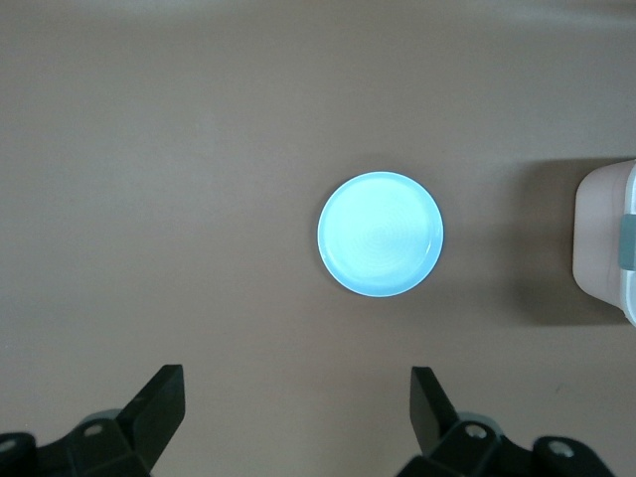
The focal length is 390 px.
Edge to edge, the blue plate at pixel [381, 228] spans 7.3 in.
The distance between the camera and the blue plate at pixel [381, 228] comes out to 23.0 in.
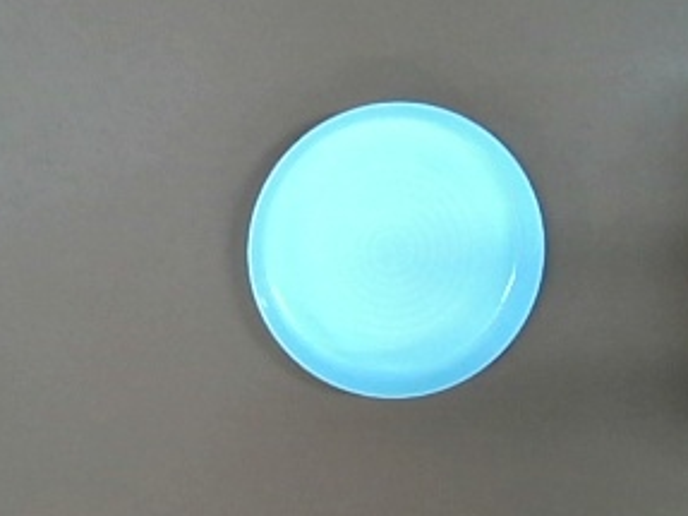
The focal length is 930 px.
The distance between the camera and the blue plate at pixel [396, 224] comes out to 23.5 in.
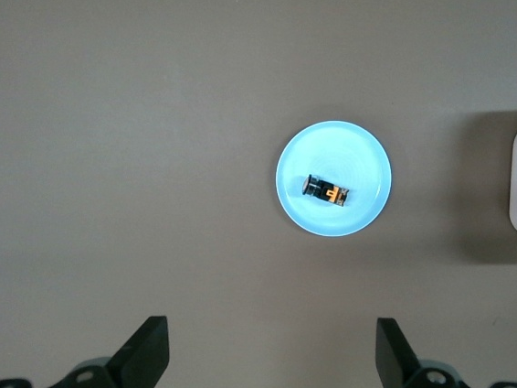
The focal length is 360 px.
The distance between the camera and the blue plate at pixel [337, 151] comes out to 22.9 in.
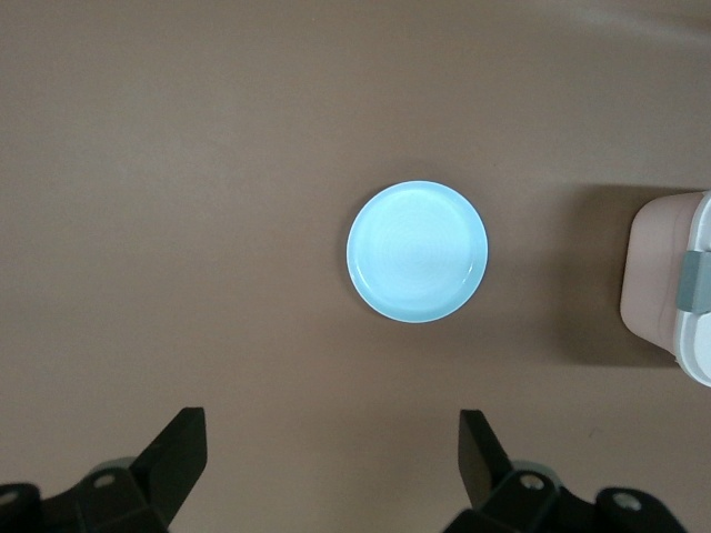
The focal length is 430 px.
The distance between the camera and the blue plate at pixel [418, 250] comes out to 22.7 in.
